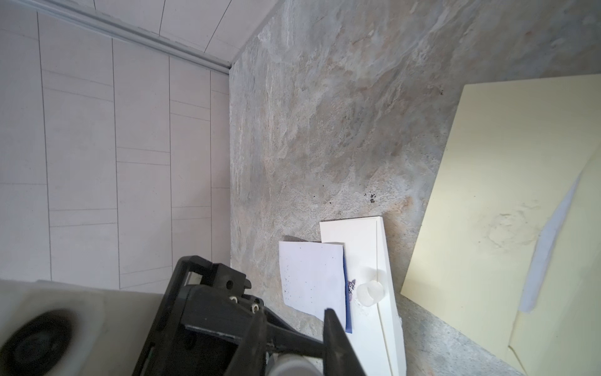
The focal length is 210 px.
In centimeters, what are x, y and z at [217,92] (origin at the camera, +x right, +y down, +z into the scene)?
(-24.9, -35.3, 72.3)

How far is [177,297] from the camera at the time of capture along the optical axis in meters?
0.121

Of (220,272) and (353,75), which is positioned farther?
(353,75)

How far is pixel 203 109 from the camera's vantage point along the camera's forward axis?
70.3 centimetres

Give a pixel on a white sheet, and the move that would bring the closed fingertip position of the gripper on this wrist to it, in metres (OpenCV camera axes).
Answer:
[357,240], offset (0.100, 0.002, 0.210)

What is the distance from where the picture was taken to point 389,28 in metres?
0.265

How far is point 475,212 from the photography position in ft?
0.653

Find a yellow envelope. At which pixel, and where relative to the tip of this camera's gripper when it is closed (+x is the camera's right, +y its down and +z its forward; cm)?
(487, 201), offset (18.2, -5.1, 9.8)

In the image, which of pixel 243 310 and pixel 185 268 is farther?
pixel 185 268

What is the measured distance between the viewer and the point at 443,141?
221 millimetres

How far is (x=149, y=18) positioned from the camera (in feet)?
1.771

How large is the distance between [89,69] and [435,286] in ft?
2.779

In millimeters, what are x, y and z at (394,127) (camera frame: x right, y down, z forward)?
(131, -87, 262)

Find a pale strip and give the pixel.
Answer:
[549,240]

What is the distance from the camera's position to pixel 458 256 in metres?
0.211

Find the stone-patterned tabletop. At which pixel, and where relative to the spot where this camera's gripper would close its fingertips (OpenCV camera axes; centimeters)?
[325,113], offset (6.0, -19.0, 26.1)

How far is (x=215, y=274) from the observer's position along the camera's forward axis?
148 mm

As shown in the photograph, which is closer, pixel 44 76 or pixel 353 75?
pixel 353 75

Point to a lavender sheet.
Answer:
(312, 276)

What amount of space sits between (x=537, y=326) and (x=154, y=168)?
0.789 m

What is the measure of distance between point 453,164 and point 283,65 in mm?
377

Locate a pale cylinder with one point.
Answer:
(290, 366)

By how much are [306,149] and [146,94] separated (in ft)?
1.764
